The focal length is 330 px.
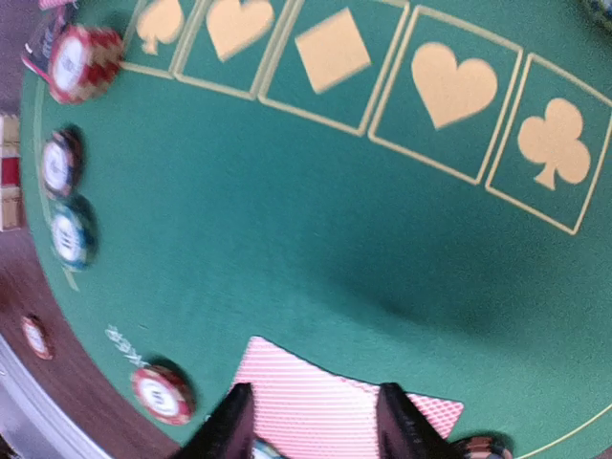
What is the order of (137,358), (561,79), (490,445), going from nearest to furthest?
1. (561,79)
2. (490,445)
3. (137,358)

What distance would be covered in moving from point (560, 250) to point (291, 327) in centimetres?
11.3

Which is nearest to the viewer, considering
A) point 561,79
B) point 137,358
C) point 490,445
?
point 561,79

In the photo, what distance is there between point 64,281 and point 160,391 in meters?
0.104

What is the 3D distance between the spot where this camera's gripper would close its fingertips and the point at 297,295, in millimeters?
46

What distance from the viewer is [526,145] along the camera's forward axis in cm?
9.5

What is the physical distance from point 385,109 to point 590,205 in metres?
0.088

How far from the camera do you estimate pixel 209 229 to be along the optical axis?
0.134 meters

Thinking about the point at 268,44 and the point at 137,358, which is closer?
the point at 268,44

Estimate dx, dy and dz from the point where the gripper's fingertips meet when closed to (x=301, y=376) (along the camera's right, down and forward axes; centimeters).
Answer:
(-0.6, 1.2, 4.3)

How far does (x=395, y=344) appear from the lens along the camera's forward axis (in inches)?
4.76

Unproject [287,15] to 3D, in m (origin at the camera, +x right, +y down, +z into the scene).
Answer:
(-0.009, -0.084, 0.110)

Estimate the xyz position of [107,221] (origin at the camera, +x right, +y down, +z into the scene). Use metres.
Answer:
(-0.110, -0.003, 0.152)

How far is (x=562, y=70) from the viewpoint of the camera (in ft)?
0.280

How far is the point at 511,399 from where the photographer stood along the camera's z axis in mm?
110

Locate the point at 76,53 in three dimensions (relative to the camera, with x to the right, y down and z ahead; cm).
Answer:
(-11.6, -8.6, 11.5)

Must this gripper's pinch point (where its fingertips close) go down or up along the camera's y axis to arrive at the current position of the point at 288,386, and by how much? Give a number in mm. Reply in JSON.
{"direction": "down", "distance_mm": 19}

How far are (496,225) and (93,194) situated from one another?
19.5 cm

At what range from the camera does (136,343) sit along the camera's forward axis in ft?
0.534

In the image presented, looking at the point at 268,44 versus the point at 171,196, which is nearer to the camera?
the point at 268,44

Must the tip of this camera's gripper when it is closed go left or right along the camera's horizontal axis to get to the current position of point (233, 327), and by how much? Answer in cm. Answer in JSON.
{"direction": "left", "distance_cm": 3.7}

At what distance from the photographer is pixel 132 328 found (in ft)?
0.528

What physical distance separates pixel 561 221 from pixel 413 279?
0.062m

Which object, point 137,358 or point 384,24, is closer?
point 384,24

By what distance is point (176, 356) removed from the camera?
0.154m

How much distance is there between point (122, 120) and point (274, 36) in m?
0.088

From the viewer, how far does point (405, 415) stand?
0.230 ft
